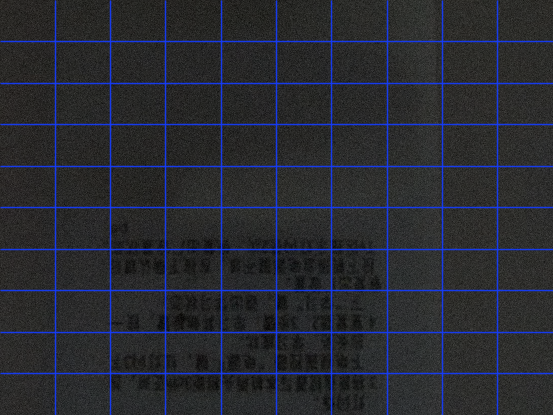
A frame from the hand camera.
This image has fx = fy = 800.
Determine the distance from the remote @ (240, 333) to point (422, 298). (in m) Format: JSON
{"answer_m": 0.019}
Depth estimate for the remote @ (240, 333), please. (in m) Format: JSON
{"answer_m": 0.084}
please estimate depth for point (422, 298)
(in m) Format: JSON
{"answer_m": 0.085}
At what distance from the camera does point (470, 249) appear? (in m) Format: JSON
{"answer_m": 0.112}
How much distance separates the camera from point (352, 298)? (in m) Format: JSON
{"answer_m": 0.084}
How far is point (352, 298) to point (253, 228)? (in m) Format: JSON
{"answer_m": 0.013}
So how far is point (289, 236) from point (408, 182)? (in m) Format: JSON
{"answer_m": 0.014}
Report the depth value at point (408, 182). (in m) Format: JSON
{"answer_m": 0.085}
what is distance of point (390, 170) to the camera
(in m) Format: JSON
{"answer_m": 0.086}
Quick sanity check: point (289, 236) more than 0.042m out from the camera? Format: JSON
{"answer": true}
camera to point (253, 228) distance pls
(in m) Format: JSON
{"answer_m": 0.084}
